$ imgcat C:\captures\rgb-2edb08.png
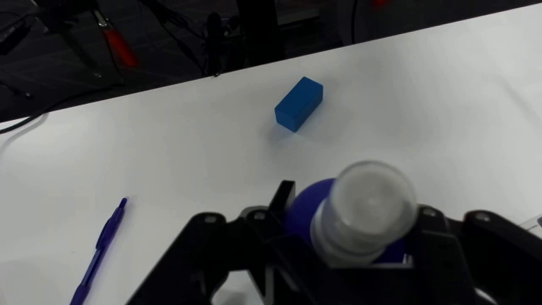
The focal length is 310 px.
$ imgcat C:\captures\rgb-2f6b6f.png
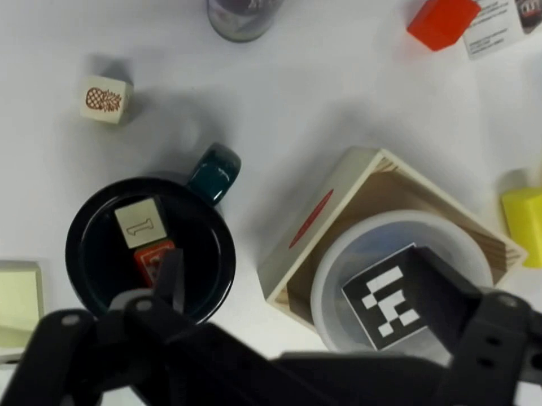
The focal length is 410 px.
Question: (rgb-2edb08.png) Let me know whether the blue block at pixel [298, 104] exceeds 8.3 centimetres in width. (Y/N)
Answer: N

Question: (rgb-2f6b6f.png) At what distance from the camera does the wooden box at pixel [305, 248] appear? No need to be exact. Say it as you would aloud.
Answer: twenty-eight centimetres

